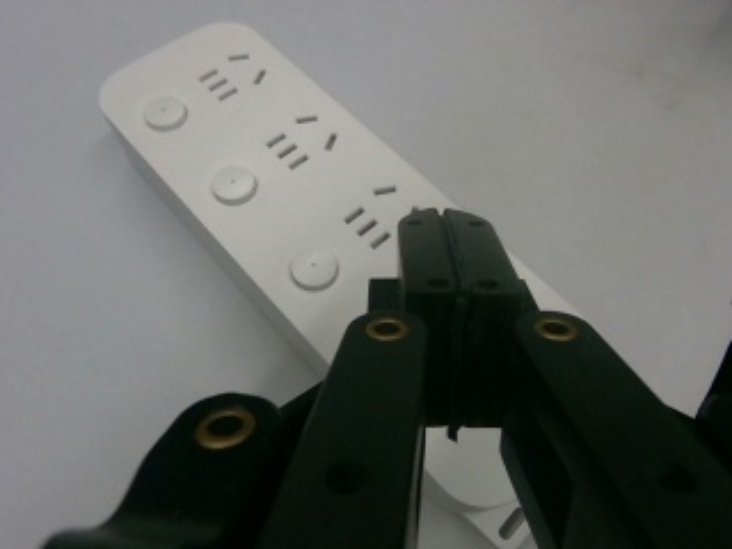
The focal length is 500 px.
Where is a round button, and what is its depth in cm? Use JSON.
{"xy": [314, 264], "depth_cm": 15.5}
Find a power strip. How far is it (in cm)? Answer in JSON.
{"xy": [291, 188], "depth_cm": 16.8}
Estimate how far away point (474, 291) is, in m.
0.082
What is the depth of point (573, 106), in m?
0.234
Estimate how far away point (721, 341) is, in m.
0.186
